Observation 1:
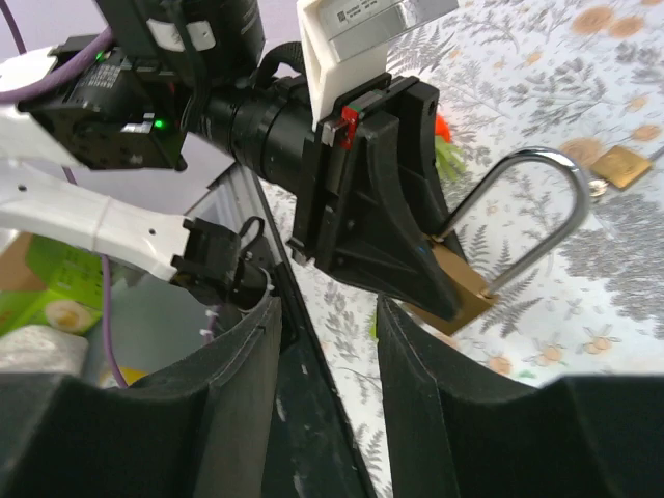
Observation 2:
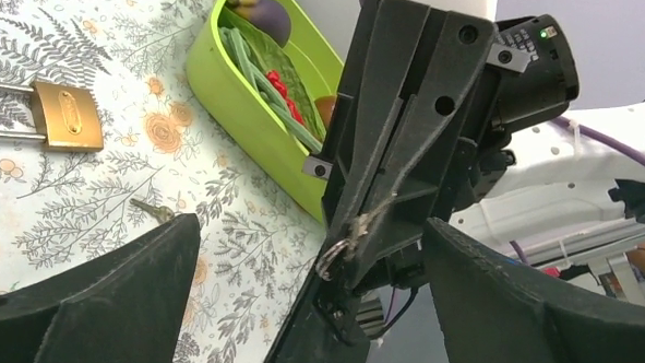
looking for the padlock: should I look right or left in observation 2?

Left

